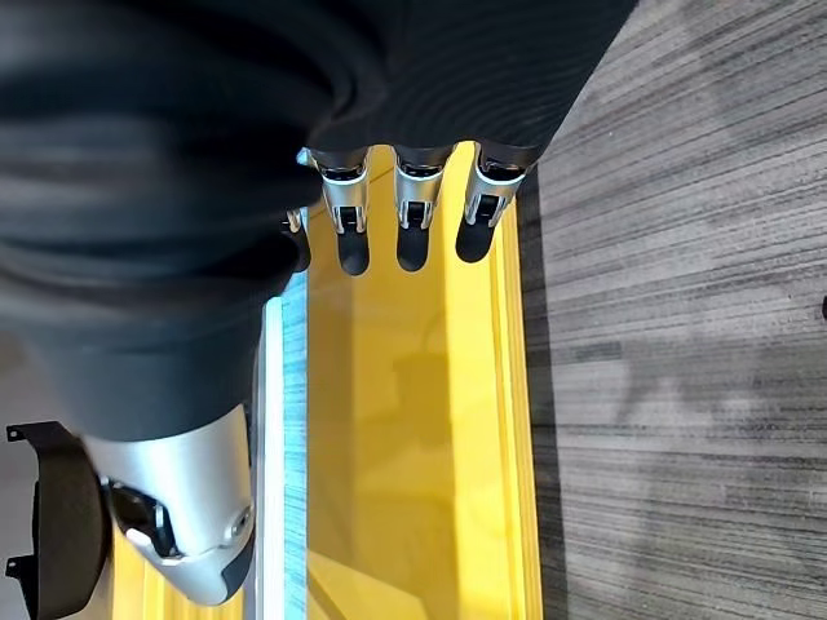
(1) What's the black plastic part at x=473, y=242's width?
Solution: 1.4 cm
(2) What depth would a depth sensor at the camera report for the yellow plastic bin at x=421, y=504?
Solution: 54.7 cm
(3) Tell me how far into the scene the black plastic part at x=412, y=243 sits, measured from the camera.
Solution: 18.0 cm
